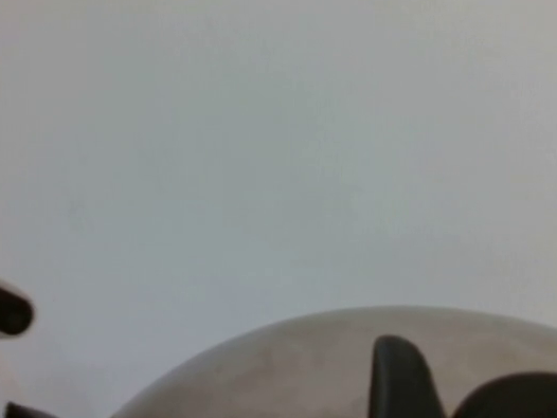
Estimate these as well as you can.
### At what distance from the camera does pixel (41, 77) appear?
503 millimeters.

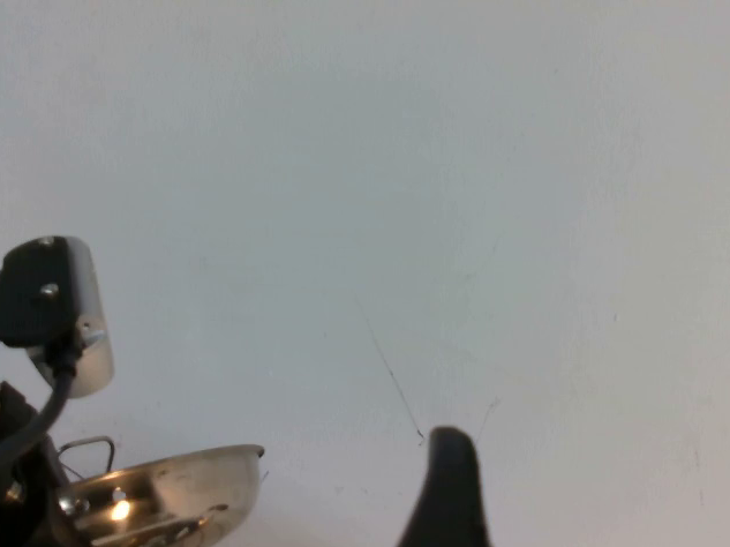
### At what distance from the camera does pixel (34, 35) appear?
592 millimeters.

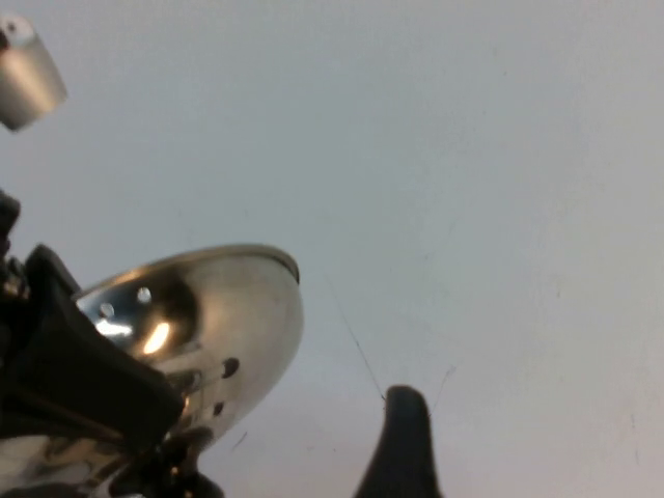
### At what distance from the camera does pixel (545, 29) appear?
419 millimeters.

